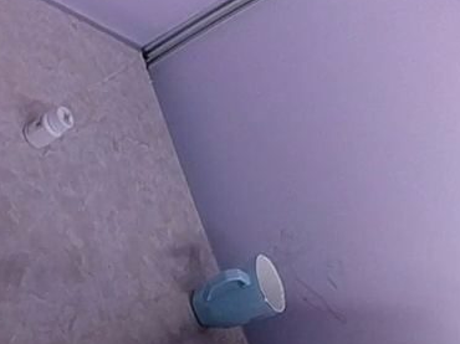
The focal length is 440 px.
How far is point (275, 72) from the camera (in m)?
0.77
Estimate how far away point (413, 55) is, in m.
0.67
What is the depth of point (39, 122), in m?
0.43
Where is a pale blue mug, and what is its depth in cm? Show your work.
Position in the image: (239, 297)
Edge pixels: (195, 316), (280, 279)
Apparent span = sqrt((280 - 195)^2 + (316 - 279)^2) = 93 px
True span: about 12.9 cm
Depth = focal length * true span / apparent span = 440 * 12.9 / 93 = 61.0 cm
